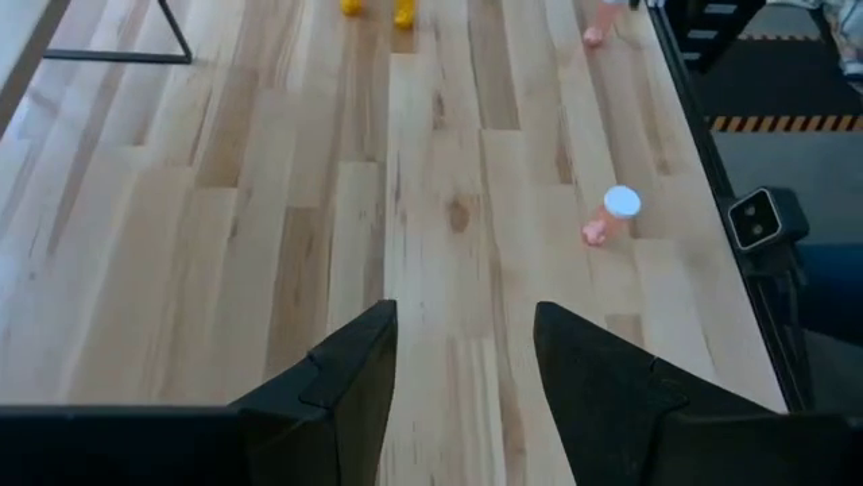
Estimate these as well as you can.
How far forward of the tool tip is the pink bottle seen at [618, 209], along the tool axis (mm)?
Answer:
229 mm.
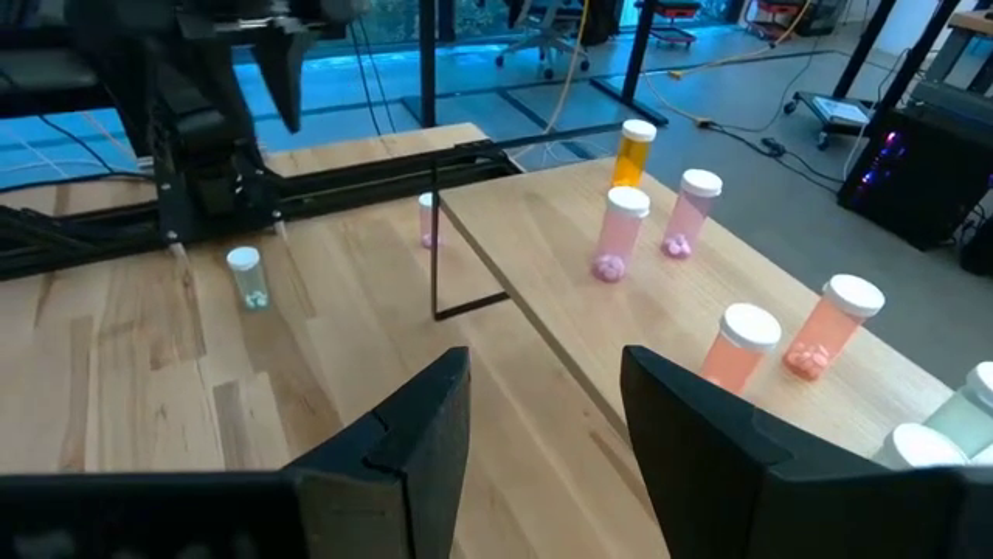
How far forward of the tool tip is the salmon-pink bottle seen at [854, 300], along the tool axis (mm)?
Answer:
137 mm.
